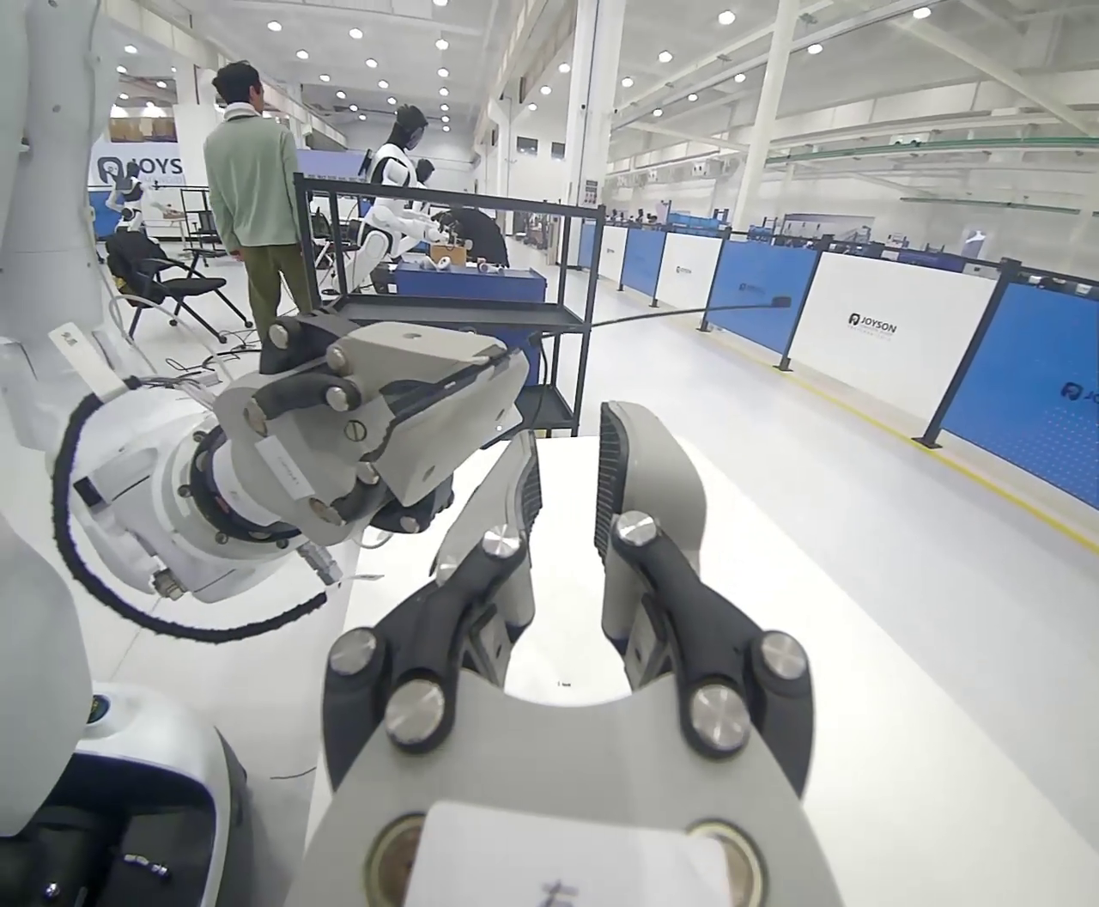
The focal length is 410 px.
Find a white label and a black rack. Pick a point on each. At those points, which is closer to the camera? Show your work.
White label: pixel (288, 473), depth ≈ 14.8 cm
Black rack: pixel (543, 407), depth ≈ 146.1 cm
Comparison: 14.8 < 146.1
Closer: white label
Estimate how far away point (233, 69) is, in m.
1.75
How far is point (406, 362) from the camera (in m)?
0.12
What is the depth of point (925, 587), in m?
1.57
